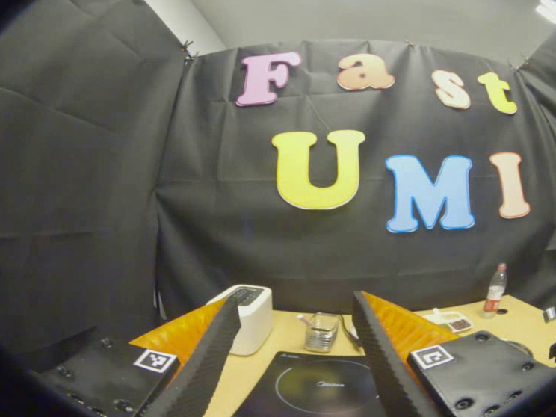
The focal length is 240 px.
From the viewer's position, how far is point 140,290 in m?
0.79

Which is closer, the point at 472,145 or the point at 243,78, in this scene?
the point at 472,145

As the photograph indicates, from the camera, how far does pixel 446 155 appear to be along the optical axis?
804 millimetres

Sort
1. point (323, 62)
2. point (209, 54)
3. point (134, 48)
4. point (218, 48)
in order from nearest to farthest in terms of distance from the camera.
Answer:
point (134, 48) → point (323, 62) → point (209, 54) → point (218, 48)

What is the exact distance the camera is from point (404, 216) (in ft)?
2.75

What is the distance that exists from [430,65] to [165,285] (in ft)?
5.88

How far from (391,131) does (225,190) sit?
0.75 metres

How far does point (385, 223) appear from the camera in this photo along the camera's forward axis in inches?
33.20

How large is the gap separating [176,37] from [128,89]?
0.59 meters

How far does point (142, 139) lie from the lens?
84.9 cm

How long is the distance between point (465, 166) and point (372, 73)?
65.0 centimetres

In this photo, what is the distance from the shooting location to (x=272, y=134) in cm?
97.3

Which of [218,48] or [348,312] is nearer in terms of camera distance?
[348,312]

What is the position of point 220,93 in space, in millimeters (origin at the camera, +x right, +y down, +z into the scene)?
(-292, -641, 1038)

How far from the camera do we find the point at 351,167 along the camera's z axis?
34.99 inches

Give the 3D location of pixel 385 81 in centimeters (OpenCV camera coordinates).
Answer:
(49.8, -66.1, 87.8)

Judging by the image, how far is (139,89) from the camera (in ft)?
2.57
